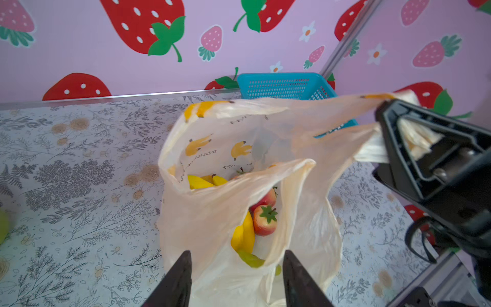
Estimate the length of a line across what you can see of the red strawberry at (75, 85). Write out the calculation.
Physical span ≈ 7.0 cm
Edges: (74, 72), (76, 98)
Span in the image = √((76 − 74)² + (98 − 72)²) = 26 px
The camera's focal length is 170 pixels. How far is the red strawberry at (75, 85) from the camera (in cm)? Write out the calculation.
Depth = focal length × physical span ÷ span in the image = 170 × 7.0 ÷ 26 = 45.8 cm
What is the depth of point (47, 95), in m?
0.457
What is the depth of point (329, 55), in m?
0.735
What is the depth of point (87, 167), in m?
0.398
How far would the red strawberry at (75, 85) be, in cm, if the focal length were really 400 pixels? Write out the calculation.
Depth = focal length × physical span ÷ span in the image = 400 × 7.0 ÷ 26 = 107.7 cm
